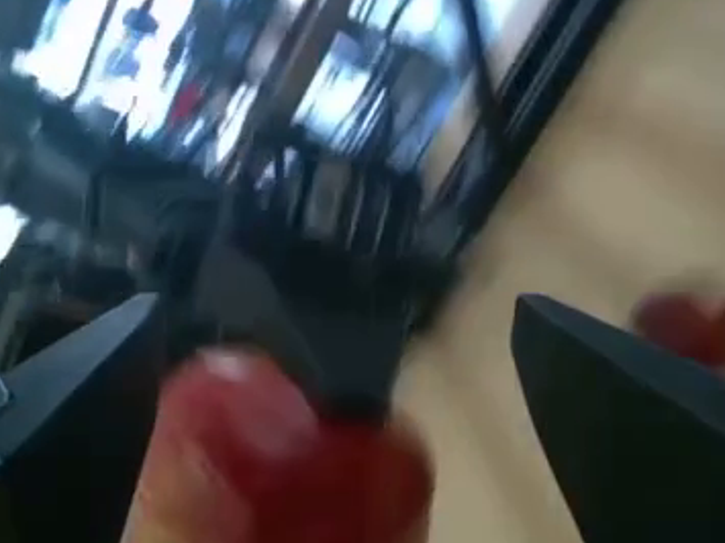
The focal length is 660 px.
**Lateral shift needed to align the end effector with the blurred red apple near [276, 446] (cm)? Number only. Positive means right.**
-1.2

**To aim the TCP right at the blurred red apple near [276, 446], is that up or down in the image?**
down

